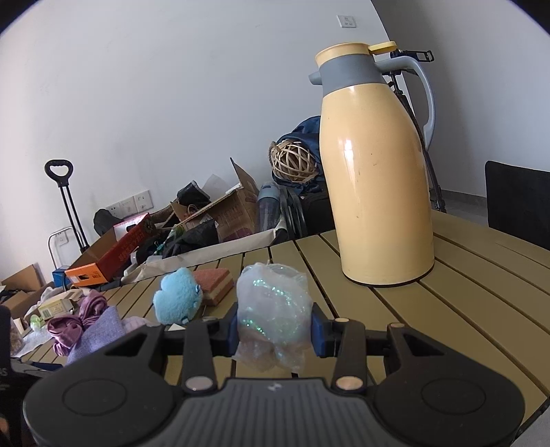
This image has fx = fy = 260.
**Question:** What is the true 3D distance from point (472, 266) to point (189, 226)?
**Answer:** Approx. 733 millimetres

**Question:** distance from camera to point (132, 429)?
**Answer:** Approx. 36 millimetres

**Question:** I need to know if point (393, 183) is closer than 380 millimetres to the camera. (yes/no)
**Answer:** Yes

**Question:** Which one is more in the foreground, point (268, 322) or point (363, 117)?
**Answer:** Point (268, 322)

